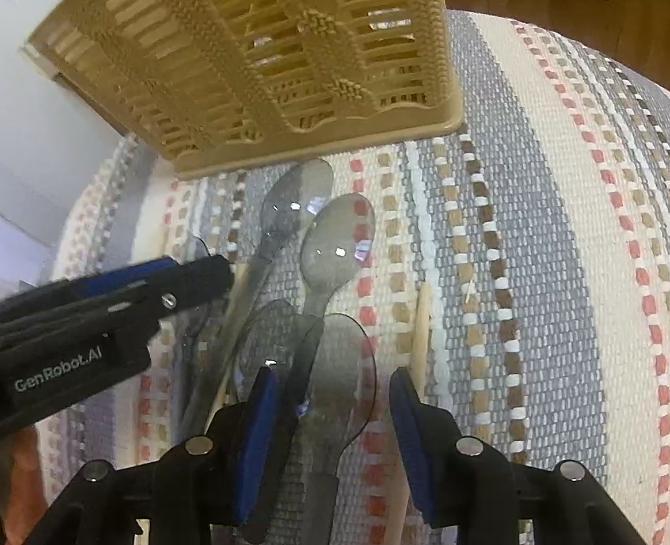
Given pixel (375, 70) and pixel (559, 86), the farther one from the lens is pixel (559, 86).
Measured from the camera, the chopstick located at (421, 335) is 136 mm away.
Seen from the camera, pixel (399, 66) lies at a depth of 132 mm.
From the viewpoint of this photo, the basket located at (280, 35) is 117 mm away.
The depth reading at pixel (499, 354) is 123 mm.
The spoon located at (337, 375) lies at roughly 141 mm from the camera.
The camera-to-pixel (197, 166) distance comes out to 207 mm.
